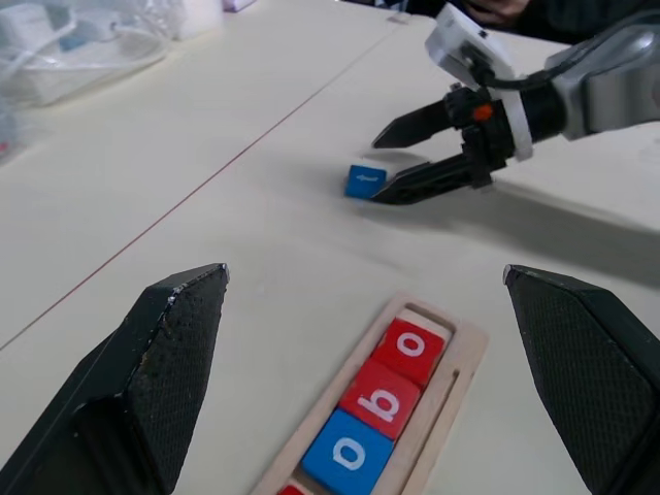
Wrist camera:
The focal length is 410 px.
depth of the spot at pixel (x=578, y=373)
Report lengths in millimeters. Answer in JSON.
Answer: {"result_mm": 73}
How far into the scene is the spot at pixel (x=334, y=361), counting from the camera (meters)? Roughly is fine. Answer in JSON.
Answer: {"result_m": 0.22}
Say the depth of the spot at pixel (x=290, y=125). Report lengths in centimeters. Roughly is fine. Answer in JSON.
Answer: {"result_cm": 37}
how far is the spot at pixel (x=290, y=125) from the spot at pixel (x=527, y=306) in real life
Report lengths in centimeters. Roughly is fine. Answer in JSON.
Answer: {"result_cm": 32}
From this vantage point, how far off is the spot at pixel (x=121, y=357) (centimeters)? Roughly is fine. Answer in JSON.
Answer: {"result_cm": 6}
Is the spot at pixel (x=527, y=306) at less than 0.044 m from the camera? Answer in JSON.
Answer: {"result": false}
